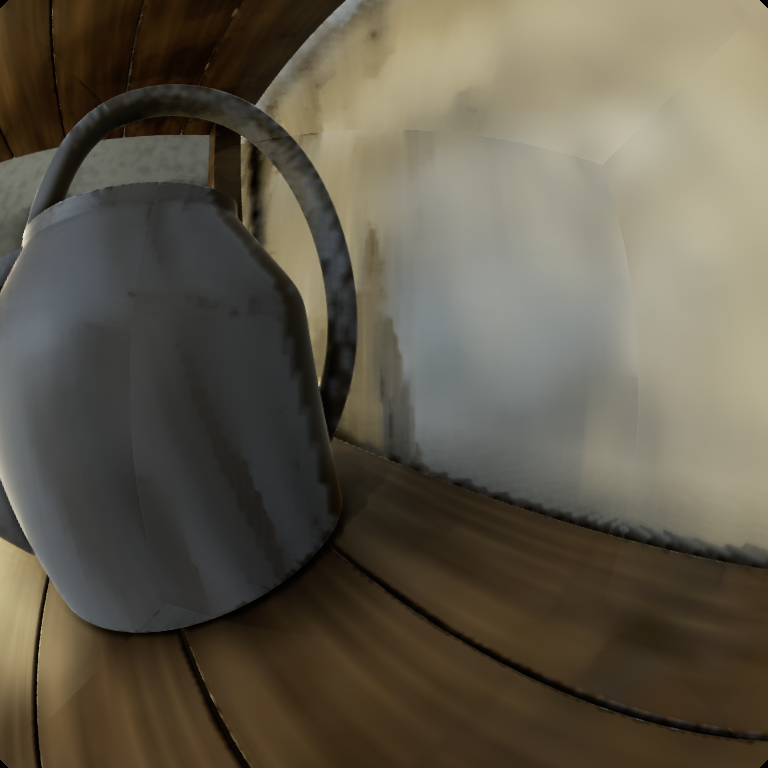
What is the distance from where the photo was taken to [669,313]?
11.4cm

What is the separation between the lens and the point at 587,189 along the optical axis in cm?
12.8

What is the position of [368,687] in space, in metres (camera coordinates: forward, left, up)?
(0.083, 0.006, -0.113)

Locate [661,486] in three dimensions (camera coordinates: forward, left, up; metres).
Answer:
(0.130, -0.158, -0.058)

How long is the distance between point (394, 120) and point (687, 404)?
0.285 metres

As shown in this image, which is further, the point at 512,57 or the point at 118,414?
the point at 512,57

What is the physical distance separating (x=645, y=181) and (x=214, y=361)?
21.8 centimetres

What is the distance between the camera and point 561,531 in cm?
15.3

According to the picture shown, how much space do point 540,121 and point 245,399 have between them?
0.219 m

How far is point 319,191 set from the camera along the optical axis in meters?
0.191

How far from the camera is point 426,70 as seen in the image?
166 mm

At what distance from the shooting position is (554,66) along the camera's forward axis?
0.106 meters

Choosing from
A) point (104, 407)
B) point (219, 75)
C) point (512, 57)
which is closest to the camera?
point (104, 407)

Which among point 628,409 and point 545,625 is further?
point 628,409

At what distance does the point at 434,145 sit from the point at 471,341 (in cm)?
14.8

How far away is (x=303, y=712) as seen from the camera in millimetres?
71

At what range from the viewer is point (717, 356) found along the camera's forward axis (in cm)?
9.8

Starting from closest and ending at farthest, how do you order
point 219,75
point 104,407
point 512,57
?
point 104,407, point 512,57, point 219,75

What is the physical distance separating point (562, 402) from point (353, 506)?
152 mm

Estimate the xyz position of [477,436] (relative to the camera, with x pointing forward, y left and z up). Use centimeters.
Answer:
(22.8, -6.8, -3.8)

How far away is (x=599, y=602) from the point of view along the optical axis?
0.099 metres

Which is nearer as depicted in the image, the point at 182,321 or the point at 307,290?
the point at 182,321

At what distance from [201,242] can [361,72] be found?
0.868 feet
